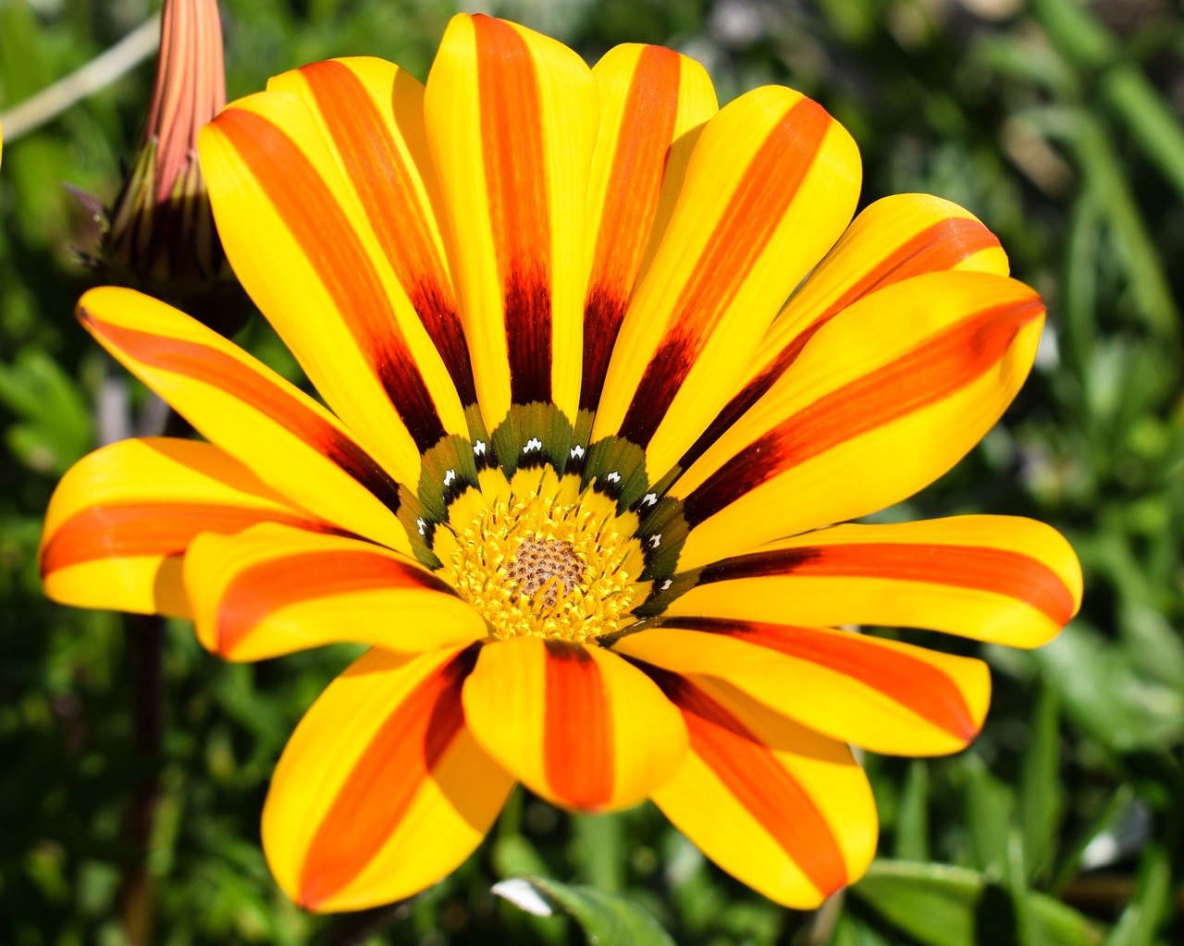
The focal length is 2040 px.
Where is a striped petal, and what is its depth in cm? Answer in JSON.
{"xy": [905, 581], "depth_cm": 14.7}
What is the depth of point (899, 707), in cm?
13.6
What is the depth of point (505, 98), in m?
0.16
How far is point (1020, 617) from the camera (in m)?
0.14
